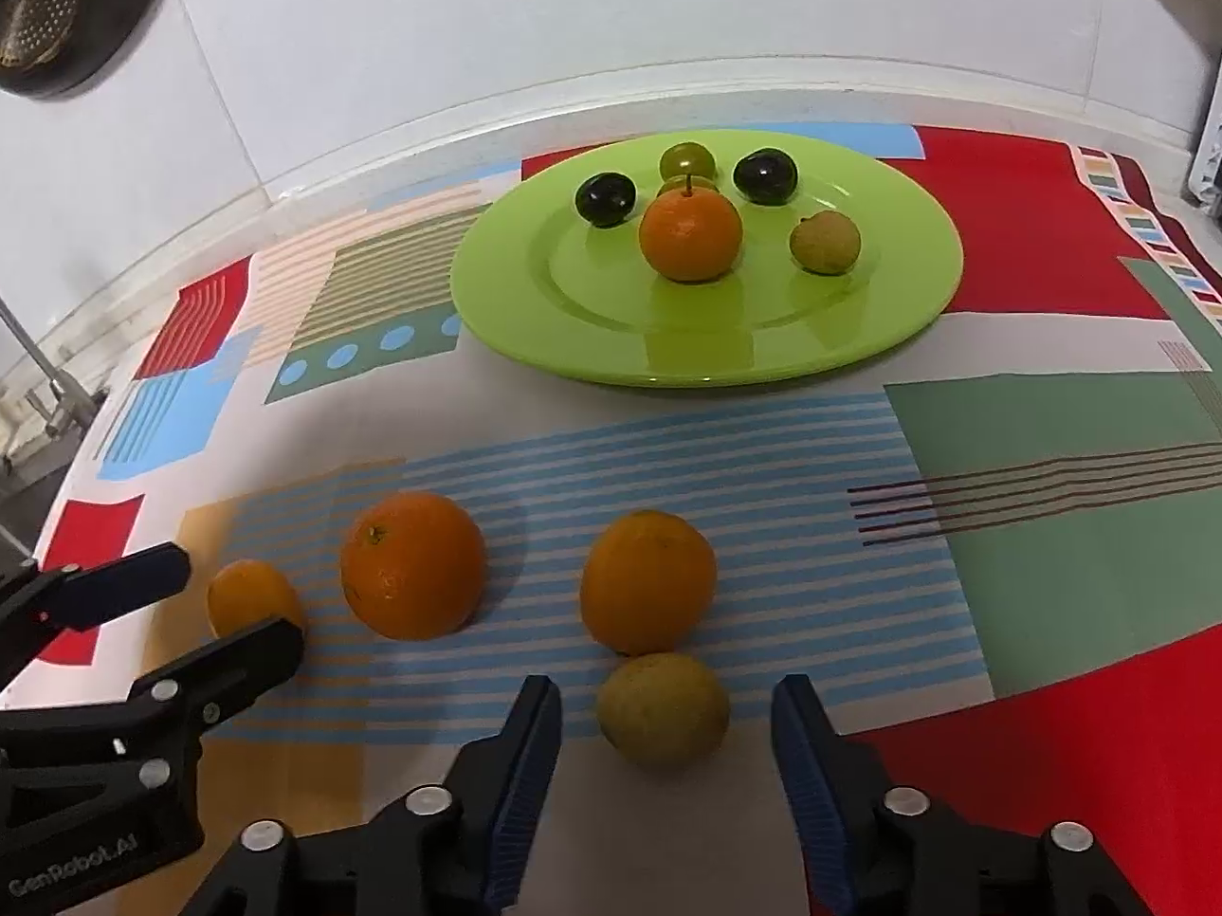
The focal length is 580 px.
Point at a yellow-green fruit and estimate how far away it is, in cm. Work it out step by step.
Pixel: (665, 708)
Opposite edges: (597, 718), (730, 705)
Apparent span = sqrt((730 - 597)**2 + (718 - 705)**2) = 134 px
True span ~ 2.8 cm
Depth = focal length * true span / apparent span = 580 * 2.8 / 134 = 12.1 cm
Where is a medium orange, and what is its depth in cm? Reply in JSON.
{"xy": [648, 580], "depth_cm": 12.7}
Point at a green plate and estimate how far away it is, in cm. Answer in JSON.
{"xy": [895, 299], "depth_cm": 18.3}
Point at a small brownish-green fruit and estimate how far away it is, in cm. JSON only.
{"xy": [826, 242], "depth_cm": 19.6}
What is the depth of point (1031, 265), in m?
0.216
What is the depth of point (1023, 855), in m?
0.065
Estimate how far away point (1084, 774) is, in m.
0.110
